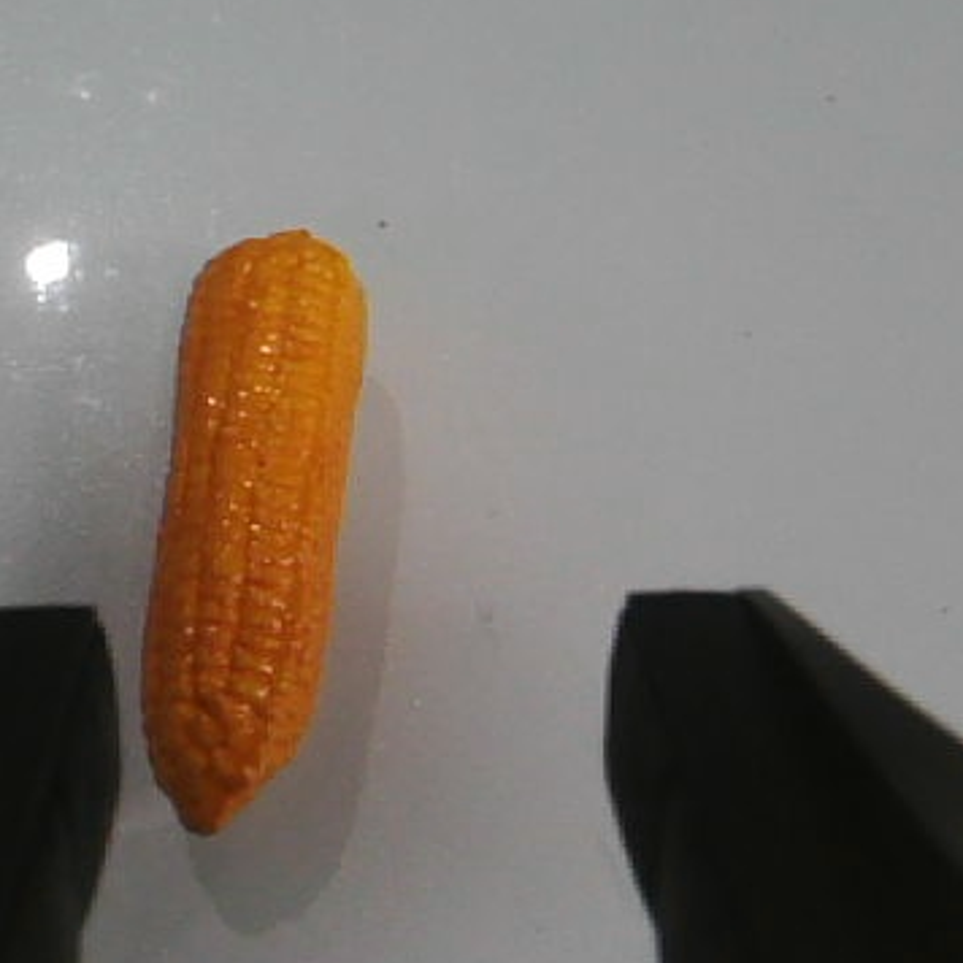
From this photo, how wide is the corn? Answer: To fit around the corn, the fingers should spread 3.8 cm.
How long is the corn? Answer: End to end, the corn spans about 13.3 cm.
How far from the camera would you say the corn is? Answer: The corn sits 29.9 cm from the camera.
